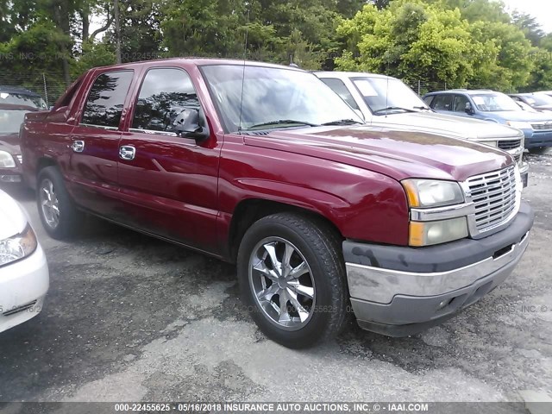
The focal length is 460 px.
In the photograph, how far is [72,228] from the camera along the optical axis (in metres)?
4.84

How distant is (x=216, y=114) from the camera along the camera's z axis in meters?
3.21

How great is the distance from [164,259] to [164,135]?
139 centimetres

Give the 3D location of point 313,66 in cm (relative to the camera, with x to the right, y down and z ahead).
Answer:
(168, -629, 2061)

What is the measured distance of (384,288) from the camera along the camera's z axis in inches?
93.6

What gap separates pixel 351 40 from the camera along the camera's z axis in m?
21.7

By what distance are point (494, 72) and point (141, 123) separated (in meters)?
23.1

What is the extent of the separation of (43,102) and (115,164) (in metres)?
6.31

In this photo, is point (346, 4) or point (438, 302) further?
point (346, 4)

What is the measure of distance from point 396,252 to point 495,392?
94 centimetres

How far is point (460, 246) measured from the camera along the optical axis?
2430mm

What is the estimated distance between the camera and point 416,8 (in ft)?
58.0

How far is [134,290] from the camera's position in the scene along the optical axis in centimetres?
372

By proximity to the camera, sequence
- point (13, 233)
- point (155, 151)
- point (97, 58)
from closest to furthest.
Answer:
point (13, 233)
point (155, 151)
point (97, 58)

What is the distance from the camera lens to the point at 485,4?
27188 millimetres

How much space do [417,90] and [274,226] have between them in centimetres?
1622

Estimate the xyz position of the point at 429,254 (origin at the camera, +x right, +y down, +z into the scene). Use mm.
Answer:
(773, 237, 2320)

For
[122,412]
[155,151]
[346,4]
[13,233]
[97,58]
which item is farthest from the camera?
[346,4]

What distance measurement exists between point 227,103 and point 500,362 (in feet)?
7.94

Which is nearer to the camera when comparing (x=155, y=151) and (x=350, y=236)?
(x=350, y=236)

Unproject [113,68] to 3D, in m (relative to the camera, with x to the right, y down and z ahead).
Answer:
(-1.53, -1.30, 4.32)

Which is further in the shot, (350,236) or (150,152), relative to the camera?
(150,152)

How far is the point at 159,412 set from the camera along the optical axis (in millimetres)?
2320
